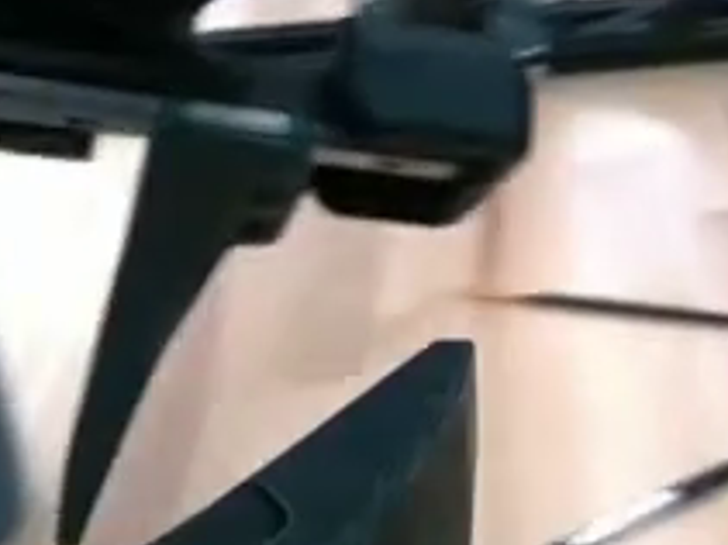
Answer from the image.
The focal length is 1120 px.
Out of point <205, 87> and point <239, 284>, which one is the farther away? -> point <239, 284>
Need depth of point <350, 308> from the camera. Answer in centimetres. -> 52.1 cm
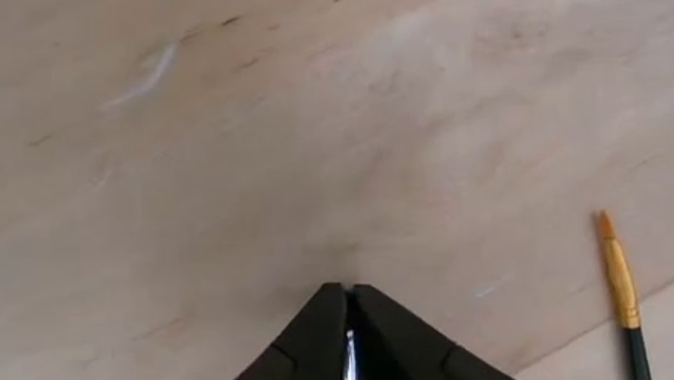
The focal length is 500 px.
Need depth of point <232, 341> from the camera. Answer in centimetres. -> 10.3 cm
